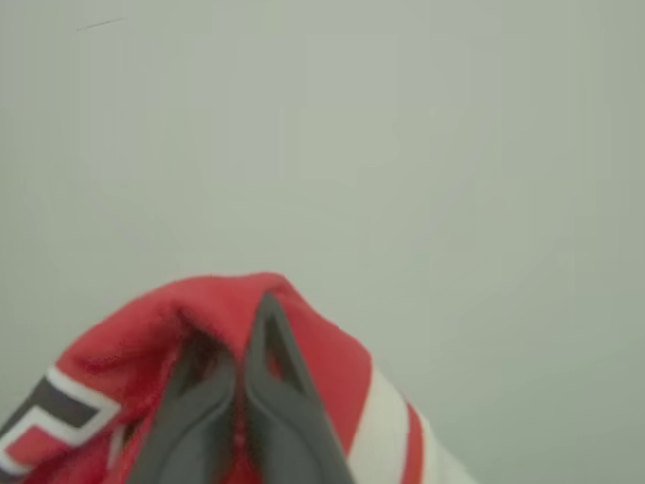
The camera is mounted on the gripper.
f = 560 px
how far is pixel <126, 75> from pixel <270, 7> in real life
0.207 metres
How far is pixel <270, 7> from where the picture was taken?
0.692 metres
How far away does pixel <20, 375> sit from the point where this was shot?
0.836 metres
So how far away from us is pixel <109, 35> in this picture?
0.756 metres
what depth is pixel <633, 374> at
0.607 metres
